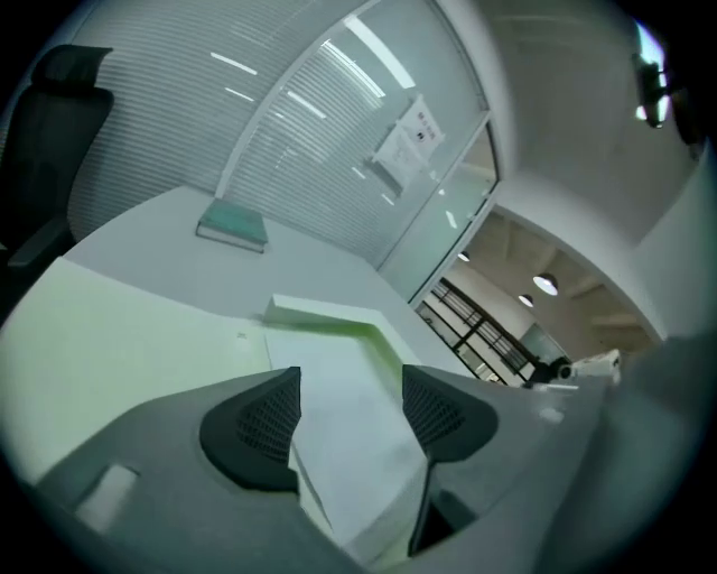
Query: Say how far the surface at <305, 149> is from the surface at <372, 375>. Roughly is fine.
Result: 32 inches
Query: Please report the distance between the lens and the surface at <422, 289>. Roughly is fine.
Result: 73 inches
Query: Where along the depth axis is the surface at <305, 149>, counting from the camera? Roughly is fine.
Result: 23 inches
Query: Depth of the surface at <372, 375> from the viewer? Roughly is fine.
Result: 11 inches
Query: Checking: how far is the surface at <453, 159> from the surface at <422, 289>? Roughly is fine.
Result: 52 inches
